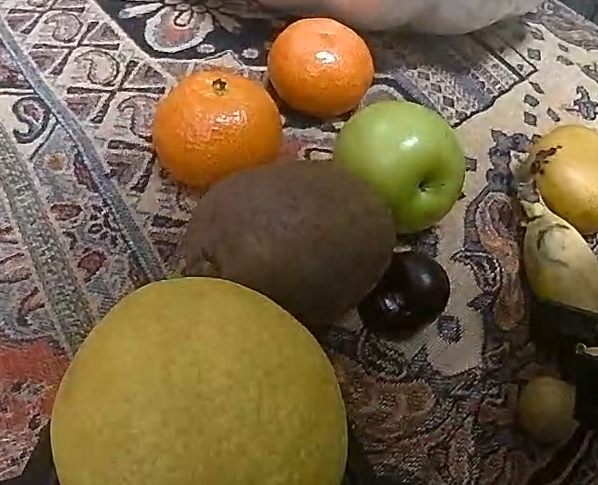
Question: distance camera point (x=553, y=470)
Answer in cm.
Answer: about 16.8 centimeters

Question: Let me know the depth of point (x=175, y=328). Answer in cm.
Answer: about 8.8 centimeters

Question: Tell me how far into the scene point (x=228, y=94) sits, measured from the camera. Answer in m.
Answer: about 0.192 meters

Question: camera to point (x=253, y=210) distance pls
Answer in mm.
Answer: about 151 millimeters

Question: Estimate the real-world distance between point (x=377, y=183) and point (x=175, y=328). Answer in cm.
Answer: about 11.3 centimeters

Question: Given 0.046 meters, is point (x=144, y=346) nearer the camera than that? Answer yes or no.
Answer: no

